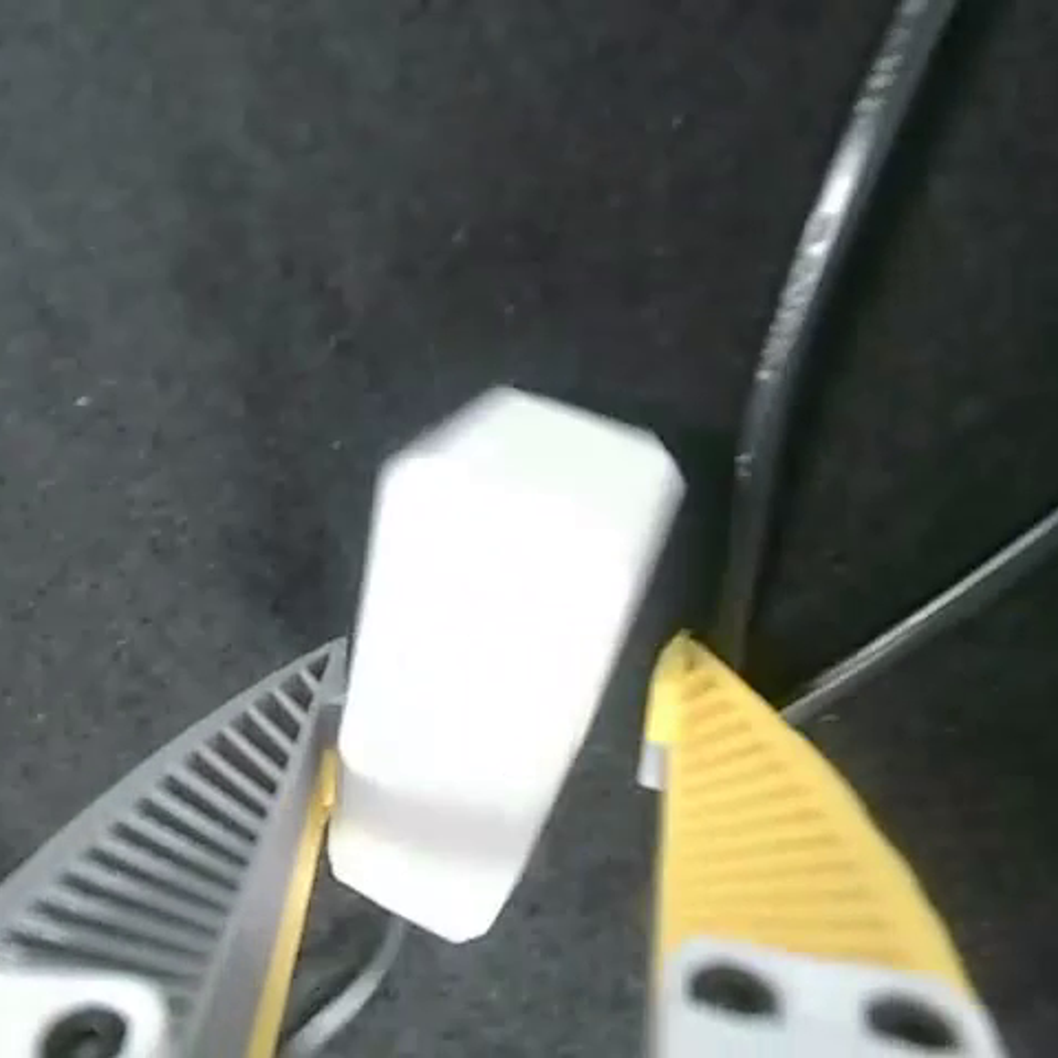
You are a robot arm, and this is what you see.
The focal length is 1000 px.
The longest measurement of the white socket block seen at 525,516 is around 5.8 centimetres.
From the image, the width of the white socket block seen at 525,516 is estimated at 2.4 centimetres.
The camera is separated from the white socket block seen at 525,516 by 8.5 centimetres.
